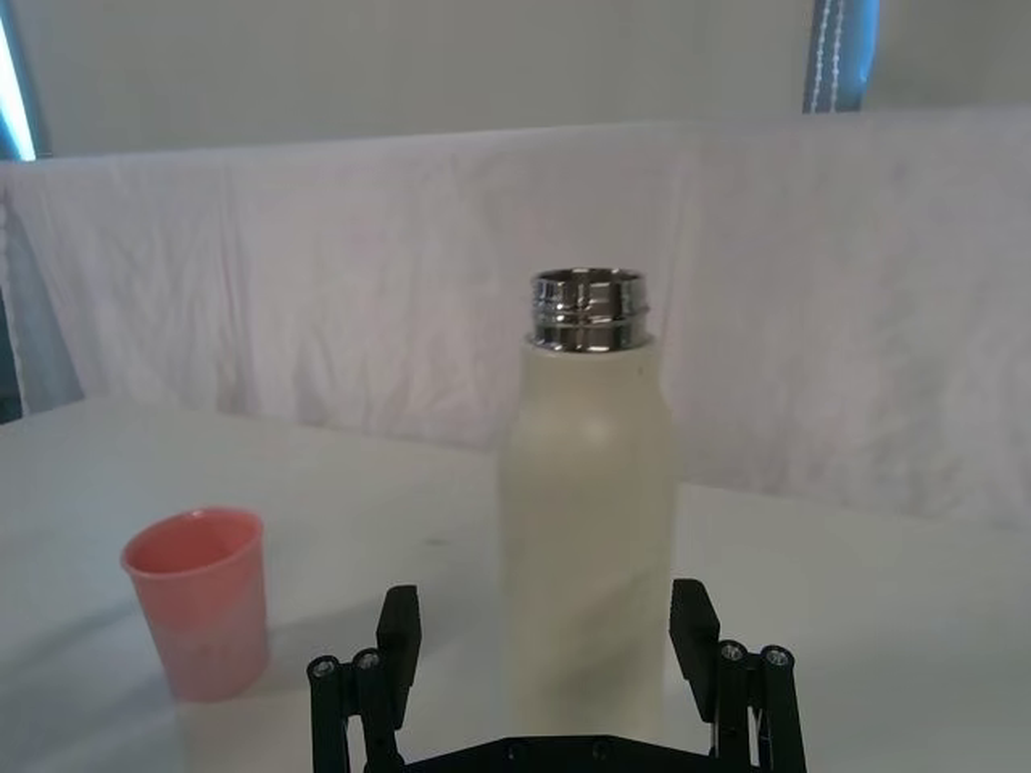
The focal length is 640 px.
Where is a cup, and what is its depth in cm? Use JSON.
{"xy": [202, 601], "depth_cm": 30.8}
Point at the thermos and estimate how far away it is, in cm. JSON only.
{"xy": [585, 524], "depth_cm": 20.7}
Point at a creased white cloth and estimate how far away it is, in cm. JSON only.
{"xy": [324, 272], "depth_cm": 72.4}
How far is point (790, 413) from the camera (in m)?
0.568
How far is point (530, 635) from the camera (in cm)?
23.2
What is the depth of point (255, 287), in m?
0.768
